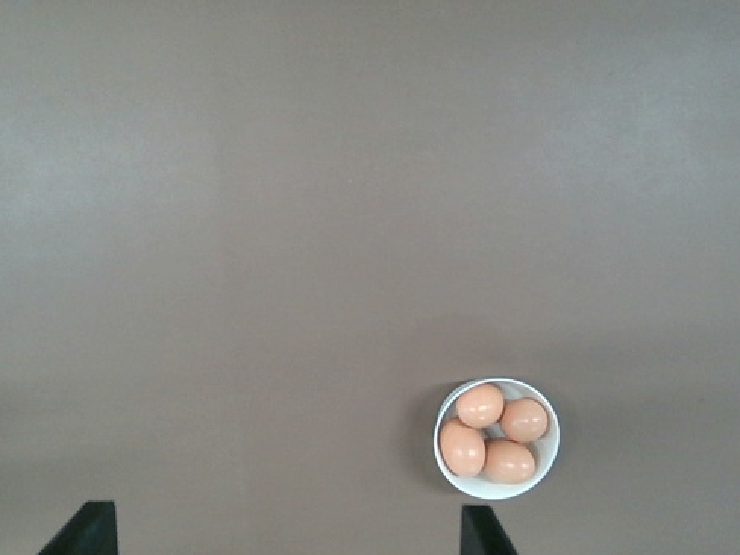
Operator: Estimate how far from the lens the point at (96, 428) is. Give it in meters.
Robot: 0.566m
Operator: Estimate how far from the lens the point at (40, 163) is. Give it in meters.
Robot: 0.542m
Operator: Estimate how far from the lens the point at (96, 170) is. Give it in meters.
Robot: 0.547m
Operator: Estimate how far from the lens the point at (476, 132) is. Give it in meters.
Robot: 0.570m
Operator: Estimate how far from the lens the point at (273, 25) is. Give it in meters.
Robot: 0.548m
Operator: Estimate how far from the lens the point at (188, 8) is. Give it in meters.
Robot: 0.541m
